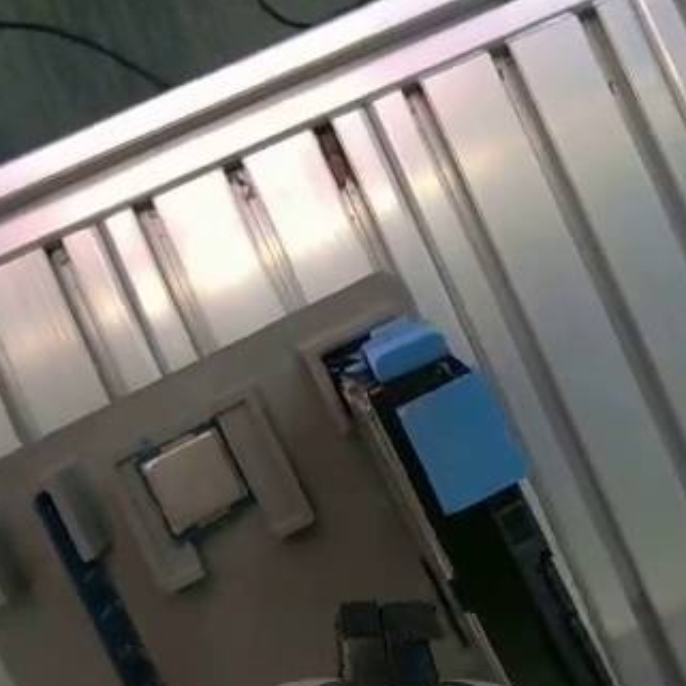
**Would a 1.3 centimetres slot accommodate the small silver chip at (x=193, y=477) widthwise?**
nope

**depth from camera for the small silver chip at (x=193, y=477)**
0.32 metres from the camera.

